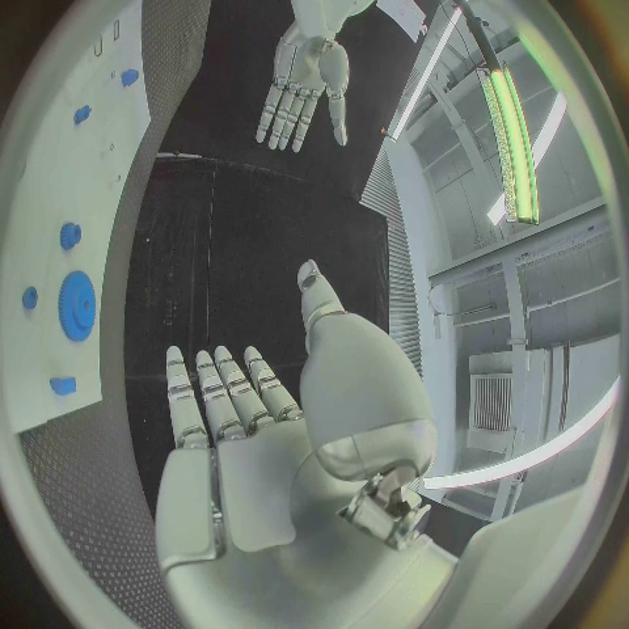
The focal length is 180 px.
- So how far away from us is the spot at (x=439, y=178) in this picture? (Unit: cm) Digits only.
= 196
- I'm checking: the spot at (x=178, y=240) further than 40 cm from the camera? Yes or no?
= Yes.
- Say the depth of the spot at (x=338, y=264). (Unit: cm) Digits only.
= 100
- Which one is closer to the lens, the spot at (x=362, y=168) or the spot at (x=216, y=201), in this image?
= spot at (x=216, y=201)
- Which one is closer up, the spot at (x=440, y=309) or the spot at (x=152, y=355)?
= spot at (x=152, y=355)
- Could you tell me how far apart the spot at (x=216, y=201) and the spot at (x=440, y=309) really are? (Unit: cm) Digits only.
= 216
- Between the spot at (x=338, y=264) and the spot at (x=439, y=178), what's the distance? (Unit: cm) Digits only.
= 250
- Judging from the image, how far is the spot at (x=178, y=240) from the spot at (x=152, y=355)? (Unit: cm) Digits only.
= 42
